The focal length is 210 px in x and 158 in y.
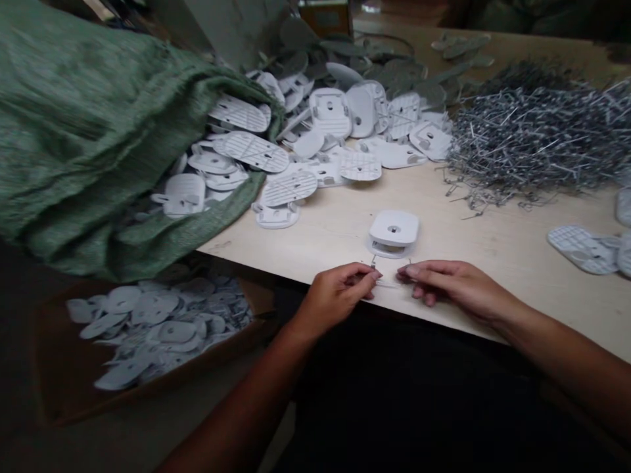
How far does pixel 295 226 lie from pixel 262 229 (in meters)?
0.065

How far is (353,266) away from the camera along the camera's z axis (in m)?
0.292

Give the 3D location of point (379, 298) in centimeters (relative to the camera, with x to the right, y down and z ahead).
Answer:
(10.9, 13.9, 33.5)

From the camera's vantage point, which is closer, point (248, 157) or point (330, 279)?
point (330, 279)

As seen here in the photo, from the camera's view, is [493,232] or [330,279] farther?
[493,232]

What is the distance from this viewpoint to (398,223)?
1.113 feet

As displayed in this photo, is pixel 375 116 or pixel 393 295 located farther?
pixel 375 116

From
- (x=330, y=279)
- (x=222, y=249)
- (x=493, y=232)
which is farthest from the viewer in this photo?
(x=222, y=249)

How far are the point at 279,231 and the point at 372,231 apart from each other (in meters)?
0.191

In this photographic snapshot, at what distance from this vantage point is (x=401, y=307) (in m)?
0.315

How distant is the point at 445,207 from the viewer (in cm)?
37.2

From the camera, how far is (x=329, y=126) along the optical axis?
487 millimetres

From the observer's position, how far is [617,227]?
0.884ft

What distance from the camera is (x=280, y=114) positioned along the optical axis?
0.550 m

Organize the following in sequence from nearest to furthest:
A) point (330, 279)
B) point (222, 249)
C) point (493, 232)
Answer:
point (330, 279), point (493, 232), point (222, 249)

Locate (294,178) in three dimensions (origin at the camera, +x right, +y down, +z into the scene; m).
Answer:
(-0.038, -0.158, 0.454)

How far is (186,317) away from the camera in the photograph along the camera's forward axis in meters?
0.895

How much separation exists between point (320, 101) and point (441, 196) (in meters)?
0.381

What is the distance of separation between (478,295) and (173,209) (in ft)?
1.848

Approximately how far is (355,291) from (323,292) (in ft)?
0.135

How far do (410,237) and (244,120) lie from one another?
1.562 ft

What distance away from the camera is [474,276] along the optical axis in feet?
0.727

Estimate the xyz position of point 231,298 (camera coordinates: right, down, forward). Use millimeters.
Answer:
(-303, 317, 895)
